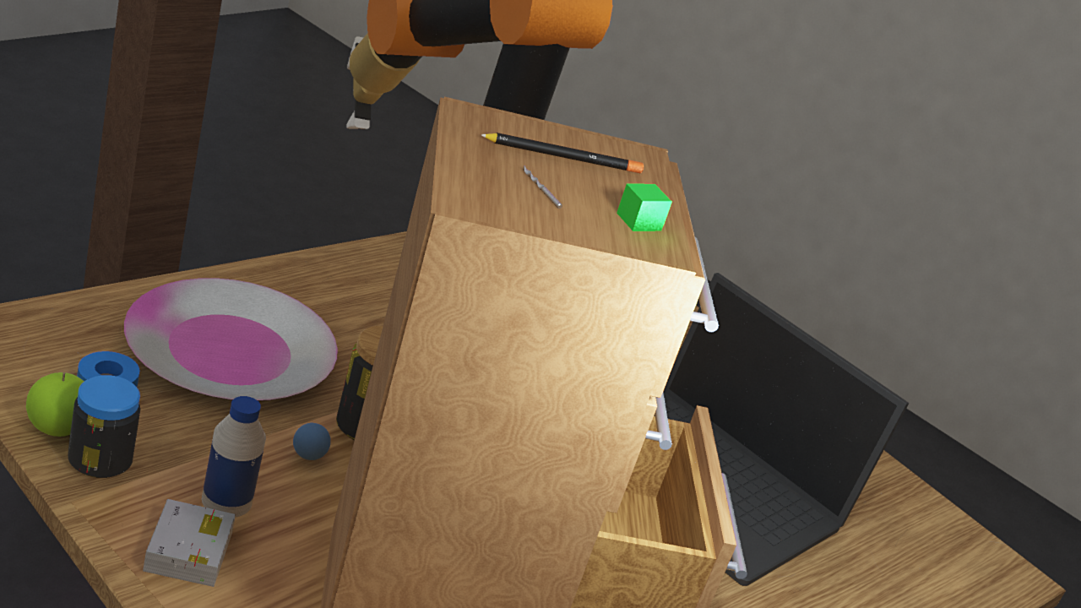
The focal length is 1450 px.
Give the depth of the plate @ [230, 339] relative to the camera. (Unit: m) Format: JSON
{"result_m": 1.82}

What's the camera depth reading for the bottle @ [235, 458]? (Unit: m) Format: JSON
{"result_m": 1.51}

Distance from the bottle @ [235, 458] to the plate @ [230, 339]? (Unit: m) Format: JSON
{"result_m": 0.34}

In this picture, how far from the camera is the ball @ [312, 441]? (Unit: m) Format: JSON
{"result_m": 1.65}

How far back from the lens is point [695, 342]? (Unit: m) Format: JSON
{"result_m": 1.93}

Distance from camera: which is greater, point [409, 79] or point [301, 361]? Format: JSON
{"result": "point [409, 79]"}

